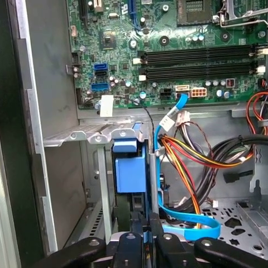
Judging by depth only, is pixel (238,202) nearer to the viewer than pixel (194,157)?
Answer:
No
How far does pixel (169,251) lie from the point of view of this shot, in inches?
Answer:
3.8
Depth reading at pixel (226,224), in inches?
Answer:
10.7
